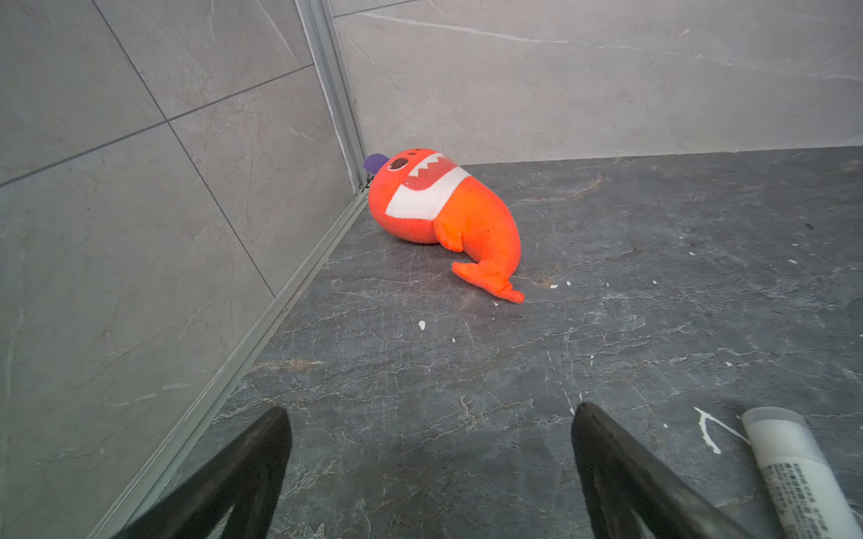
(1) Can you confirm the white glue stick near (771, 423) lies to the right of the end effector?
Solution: yes
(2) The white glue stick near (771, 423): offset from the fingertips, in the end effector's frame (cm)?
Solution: right 18.9 cm / down 6.5 cm / forward 4.6 cm
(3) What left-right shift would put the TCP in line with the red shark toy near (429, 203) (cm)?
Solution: right 0.3 cm
